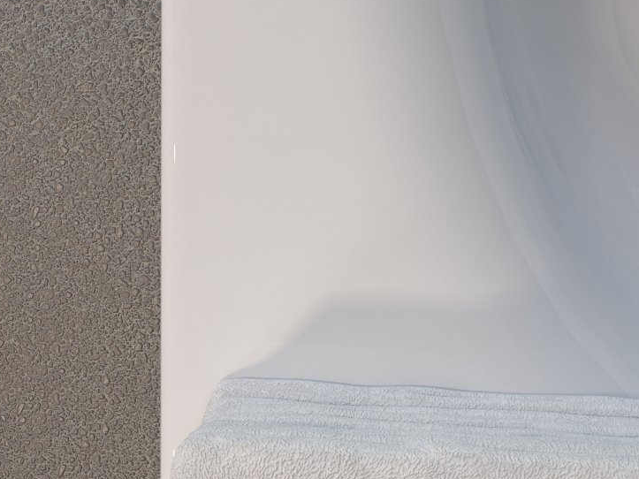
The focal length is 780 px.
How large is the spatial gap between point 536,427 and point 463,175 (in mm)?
152

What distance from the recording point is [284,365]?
0.46m

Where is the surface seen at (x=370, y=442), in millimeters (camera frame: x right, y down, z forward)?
(23, 90, 352)

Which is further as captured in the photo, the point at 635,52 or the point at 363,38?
the point at 635,52

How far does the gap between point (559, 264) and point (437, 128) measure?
0.12 metres

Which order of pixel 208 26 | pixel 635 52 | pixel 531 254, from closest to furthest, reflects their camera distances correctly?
pixel 208 26 < pixel 531 254 < pixel 635 52

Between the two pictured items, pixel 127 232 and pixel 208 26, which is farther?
pixel 127 232

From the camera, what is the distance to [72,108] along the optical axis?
37.6 inches

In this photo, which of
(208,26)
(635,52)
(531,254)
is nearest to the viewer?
(208,26)

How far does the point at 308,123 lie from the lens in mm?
453

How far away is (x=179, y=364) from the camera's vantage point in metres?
0.46

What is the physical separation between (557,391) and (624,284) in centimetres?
19

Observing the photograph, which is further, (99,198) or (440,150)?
(99,198)

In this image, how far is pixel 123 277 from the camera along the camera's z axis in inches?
37.8

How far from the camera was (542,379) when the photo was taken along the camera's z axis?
0.46 m

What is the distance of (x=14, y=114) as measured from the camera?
3.13ft

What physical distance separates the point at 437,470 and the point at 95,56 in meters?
0.77

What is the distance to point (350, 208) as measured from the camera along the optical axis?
455 millimetres

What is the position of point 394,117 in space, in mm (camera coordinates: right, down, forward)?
(44, -71, 456)

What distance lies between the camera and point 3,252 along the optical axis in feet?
3.15

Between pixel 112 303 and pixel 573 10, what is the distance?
2.10ft

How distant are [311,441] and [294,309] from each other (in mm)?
130

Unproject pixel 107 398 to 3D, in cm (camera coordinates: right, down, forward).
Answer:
(-26, 19, 97)
